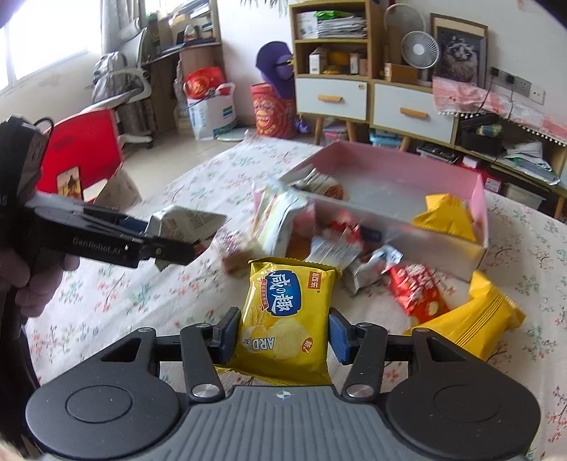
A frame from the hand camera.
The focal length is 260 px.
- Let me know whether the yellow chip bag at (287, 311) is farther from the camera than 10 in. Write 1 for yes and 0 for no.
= 0
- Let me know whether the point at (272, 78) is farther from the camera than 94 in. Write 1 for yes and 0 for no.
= 0
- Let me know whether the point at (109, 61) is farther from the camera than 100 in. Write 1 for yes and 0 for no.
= 0
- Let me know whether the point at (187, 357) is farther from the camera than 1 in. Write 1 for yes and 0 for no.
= 1
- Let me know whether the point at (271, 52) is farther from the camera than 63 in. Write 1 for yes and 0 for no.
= 0
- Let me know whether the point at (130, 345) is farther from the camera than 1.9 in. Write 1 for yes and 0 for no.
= 1
